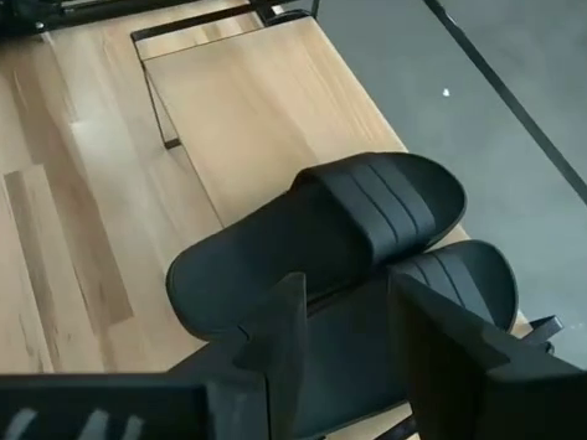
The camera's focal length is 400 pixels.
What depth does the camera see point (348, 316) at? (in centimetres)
Approximately 30.2 cm.
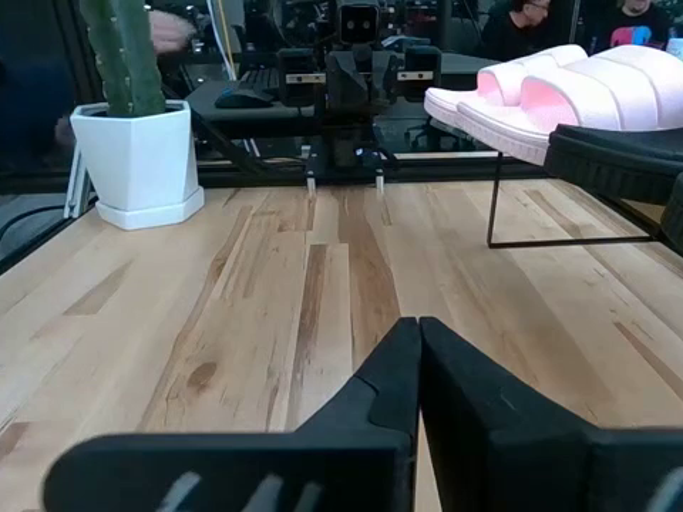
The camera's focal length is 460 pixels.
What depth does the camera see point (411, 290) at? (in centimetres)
Approximately 43.9 cm.
